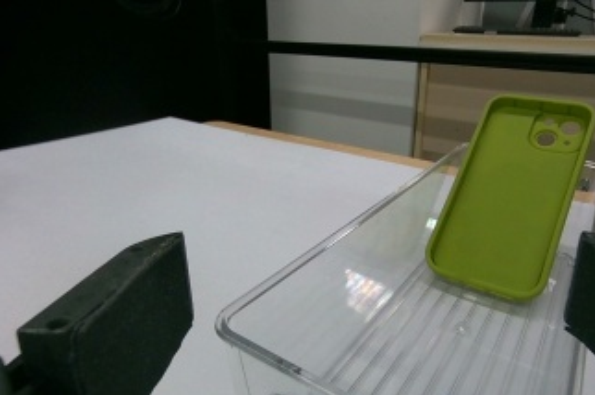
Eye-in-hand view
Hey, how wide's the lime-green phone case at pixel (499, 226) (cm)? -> 7.4 cm.
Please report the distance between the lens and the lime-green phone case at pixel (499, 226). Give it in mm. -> 265 mm.
